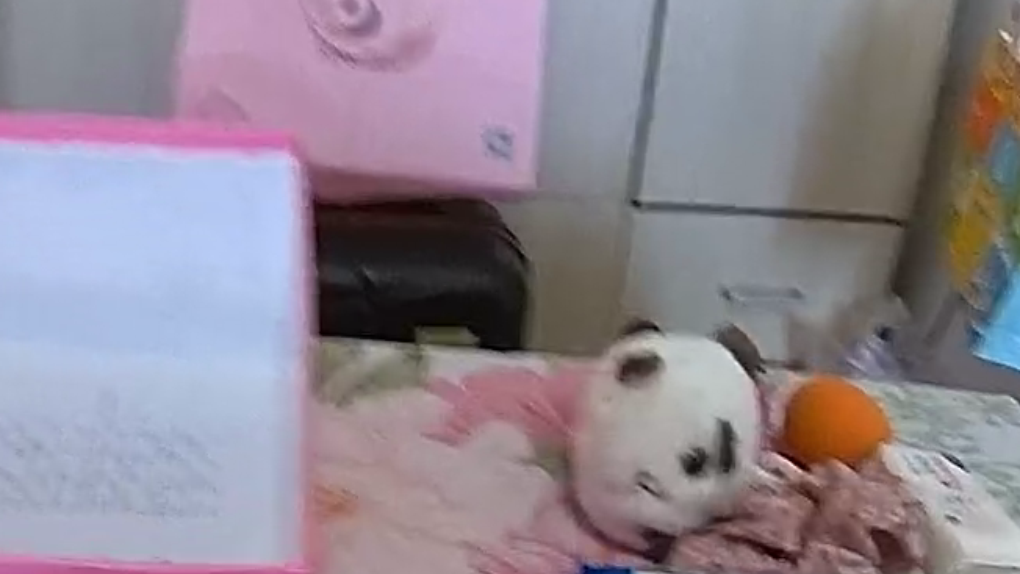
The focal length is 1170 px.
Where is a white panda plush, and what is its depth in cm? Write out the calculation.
Pixel: (678, 429)
Edges: (572, 426), (759, 461)
Size in pixels = sqrt((759 - 572)^2 + (461 - 426)^2) = 190 px
Actual size: about 7.0 cm
Depth = focal length * actual size / size in pixels = 1170 * 7.0 / 190 = 43.1 cm
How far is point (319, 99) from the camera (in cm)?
97.4
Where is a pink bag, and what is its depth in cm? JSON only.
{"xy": [365, 46], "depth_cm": 97.4}
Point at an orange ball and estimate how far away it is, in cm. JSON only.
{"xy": [834, 421], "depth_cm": 47.9}
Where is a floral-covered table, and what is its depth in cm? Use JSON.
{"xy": [412, 515], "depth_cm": 43.4}
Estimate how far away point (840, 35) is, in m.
1.147
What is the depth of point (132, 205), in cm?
46.9
